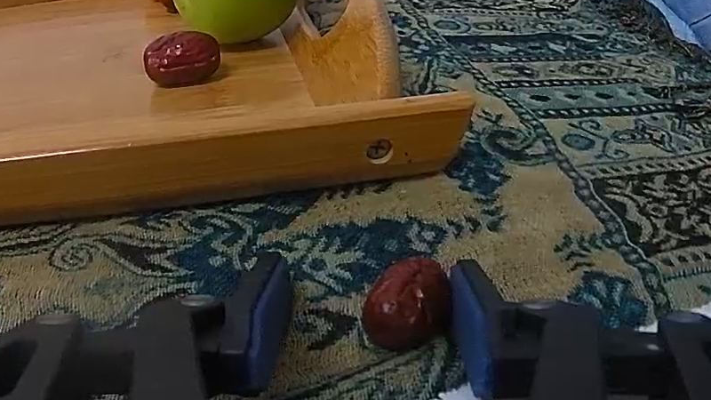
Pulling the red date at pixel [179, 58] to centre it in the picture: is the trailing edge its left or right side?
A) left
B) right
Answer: A
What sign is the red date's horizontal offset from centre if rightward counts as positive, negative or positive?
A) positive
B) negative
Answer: B
